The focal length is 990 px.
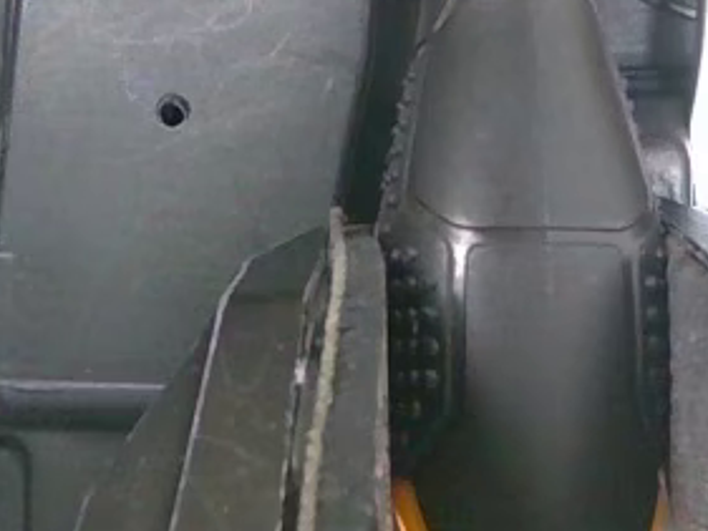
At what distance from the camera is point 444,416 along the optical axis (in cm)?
8.0

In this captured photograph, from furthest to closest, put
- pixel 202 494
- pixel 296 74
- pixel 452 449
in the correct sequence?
pixel 296 74, pixel 452 449, pixel 202 494

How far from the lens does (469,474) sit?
81 millimetres

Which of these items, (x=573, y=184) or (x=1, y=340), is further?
(x=1, y=340)

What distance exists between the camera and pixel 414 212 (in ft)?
0.267

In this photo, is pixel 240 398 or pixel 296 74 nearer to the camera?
pixel 240 398

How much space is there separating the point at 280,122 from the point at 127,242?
22 millimetres

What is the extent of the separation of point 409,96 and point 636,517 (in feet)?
0.131

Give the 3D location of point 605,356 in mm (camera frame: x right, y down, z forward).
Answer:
(20, 7, 79)

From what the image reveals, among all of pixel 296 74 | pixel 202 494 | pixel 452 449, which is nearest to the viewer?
pixel 202 494

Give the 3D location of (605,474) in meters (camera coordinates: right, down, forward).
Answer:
(0.020, 0.017, 0.080)

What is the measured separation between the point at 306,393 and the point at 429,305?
0.017 m

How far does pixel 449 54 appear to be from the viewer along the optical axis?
8.3 cm

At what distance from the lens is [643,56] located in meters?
0.110

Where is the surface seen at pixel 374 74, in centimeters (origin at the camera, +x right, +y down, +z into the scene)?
(0.2, -2.1, 10.8)

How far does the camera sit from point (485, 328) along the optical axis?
0.078 metres

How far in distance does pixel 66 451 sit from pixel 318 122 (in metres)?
0.050

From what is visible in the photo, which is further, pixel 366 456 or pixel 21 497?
pixel 21 497

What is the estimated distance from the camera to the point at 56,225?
0.375ft

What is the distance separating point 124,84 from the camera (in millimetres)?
112

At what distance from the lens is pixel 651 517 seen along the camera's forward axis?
0.270 feet

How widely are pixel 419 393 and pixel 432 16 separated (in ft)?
0.106
